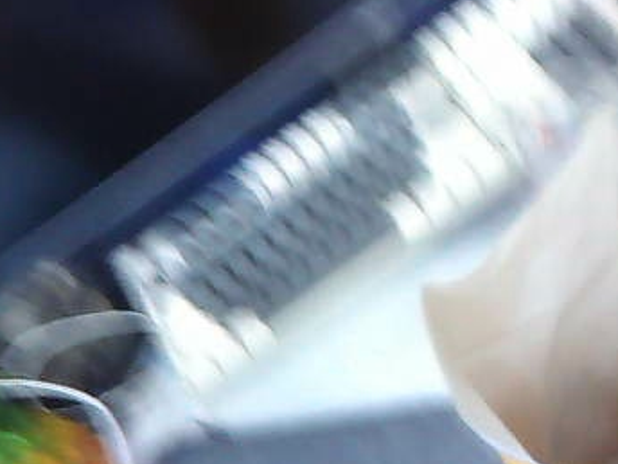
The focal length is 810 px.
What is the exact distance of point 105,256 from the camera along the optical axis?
682 mm

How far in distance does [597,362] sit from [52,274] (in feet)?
1.30

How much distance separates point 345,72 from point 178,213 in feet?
0.59

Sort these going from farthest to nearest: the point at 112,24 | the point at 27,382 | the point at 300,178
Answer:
the point at 300,178
the point at 27,382
the point at 112,24

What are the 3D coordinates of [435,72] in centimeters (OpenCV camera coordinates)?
(10.1, -12.7, 65.0)

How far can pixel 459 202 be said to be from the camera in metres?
0.60

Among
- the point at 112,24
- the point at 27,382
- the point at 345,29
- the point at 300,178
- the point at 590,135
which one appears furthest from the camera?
the point at 300,178

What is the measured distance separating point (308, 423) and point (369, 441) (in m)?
0.05

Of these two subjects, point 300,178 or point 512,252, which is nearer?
point 512,252

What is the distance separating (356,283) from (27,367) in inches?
9.46

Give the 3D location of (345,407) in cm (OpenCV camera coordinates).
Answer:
(2.7, 12.8, 58.9)

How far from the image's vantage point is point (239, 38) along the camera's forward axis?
1.595 feet

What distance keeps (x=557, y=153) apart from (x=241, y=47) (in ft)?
0.81

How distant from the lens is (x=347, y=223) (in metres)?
0.62

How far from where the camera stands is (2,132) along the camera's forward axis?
461 mm

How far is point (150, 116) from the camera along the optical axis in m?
0.49

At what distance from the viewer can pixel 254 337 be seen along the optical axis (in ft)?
2.02

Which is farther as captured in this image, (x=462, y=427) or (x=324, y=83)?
(x=324, y=83)

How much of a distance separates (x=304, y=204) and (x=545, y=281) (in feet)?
1.17

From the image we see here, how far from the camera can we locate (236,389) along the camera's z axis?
63.6 centimetres

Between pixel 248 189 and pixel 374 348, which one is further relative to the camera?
pixel 248 189

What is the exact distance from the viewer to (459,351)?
287 mm

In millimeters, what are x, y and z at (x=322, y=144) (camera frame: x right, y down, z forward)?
(11, -70, 660)
